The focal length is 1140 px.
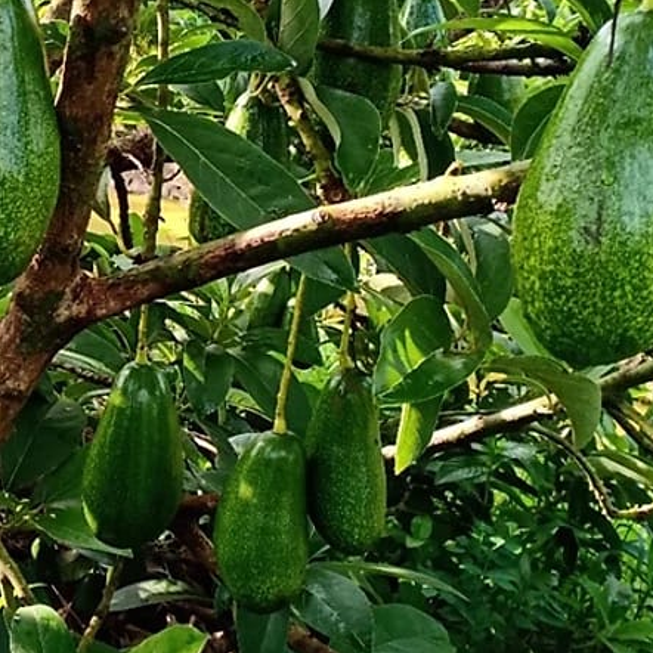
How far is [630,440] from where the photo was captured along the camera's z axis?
73.0 inches

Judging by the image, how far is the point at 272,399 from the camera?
128 cm

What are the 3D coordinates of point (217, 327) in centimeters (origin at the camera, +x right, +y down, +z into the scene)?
(-13, 0, 137)

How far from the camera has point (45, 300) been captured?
0.76 m

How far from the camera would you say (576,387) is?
3.18ft

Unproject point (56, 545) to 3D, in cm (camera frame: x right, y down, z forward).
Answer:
(-37, 30, 160)

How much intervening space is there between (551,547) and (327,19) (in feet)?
4.01

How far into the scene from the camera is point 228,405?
1.66 meters

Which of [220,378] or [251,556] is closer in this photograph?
[251,556]

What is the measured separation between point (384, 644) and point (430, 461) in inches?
25.8

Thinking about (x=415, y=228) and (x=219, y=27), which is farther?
(x=219, y=27)

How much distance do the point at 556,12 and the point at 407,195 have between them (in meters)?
0.81

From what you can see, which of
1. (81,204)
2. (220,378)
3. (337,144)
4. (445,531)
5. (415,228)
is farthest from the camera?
(445,531)

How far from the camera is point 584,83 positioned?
59 centimetres

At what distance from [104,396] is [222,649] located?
1.23ft

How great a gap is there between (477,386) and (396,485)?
0.63 metres

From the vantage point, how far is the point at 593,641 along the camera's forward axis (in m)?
1.72

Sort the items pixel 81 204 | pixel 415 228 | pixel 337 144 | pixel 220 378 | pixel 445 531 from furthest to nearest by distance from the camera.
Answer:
pixel 445 531
pixel 220 378
pixel 337 144
pixel 81 204
pixel 415 228

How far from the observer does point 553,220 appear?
571mm

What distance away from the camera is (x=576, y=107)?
582 millimetres

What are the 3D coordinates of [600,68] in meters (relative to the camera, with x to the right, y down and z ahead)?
(0.14, -0.13, 0.58)

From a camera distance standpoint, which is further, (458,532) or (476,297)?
(458,532)

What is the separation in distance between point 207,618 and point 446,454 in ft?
1.69
